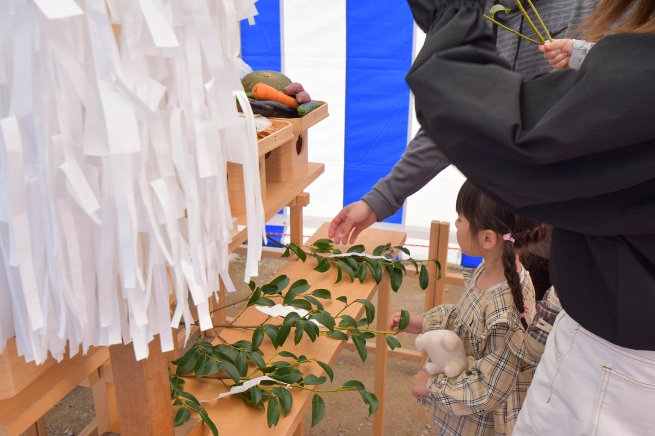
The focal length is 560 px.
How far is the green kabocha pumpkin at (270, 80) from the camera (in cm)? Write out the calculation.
Opposite edges: (241, 81), (291, 80)
True size ~ 12.2 cm
Size in the image = sqrt((291 - 241)**2 + (81 - 80)**2) = 50 px
Distance from the camera = focal length * true size / size in the image = 560 * 12.2 / 50 = 136.6 cm
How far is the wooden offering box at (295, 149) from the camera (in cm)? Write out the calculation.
Opposite edges: (313, 101), (279, 182)
True size ~ 21.7 cm
Size in the image = sqrt((313 - 279)**2 + (182 - 101)**2) = 88 px
Distance from the camera = focal length * true size / size in the image = 560 * 21.7 / 88 = 138.1 cm
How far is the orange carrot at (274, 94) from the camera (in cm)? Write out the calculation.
Opposite edges: (251, 90), (297, 101)
True size ~ 10.9 cm
Size in the image = sqrt((297 - 251)**2 + (101 - 90)**2) = 47 px
Distance from the camera = focal length * true size / size in the image = 560 * 10.9 / 47 = 129.9 cm
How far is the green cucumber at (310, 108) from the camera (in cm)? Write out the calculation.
Opposite edges: (297, 113), (320, 102)
True size ~ 6.2 cm
Size in the image = sqrt((320 - 297)**2 + (113 - 102)**2) = 25 px
Distance from the camera = focal length * true size / size in the image = 560 * 6.2 / 25 = 138.9 cm
